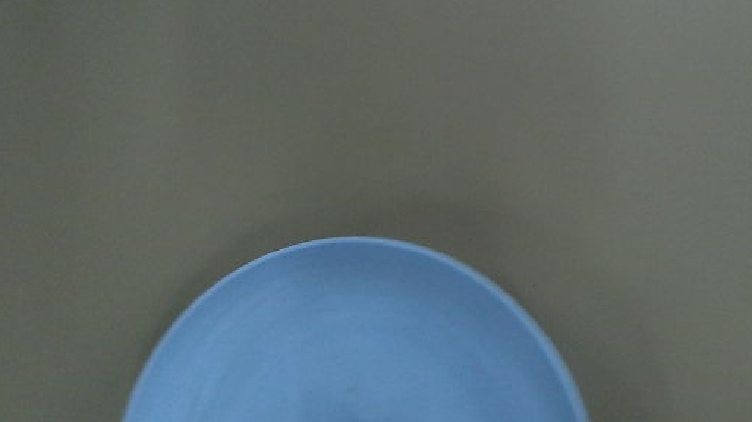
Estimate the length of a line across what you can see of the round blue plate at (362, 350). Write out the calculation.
Physical size: about 18.7 cm
Edge pixels: (150, 359), (562, 359)
Size in the image = 562 - 150 = 412 px
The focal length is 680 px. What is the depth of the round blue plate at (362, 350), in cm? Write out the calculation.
Depth = focal length * physical size / size in the image = 680 * 18.7 / 412 = 30.9 cm
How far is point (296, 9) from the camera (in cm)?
36.1
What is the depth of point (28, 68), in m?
0.38
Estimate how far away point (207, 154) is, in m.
0.36
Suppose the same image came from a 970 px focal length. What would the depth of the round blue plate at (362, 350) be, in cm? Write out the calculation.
Depth = focal length * physical size / size in the image = 970 * 18.7 / 412 = 44.0 cm
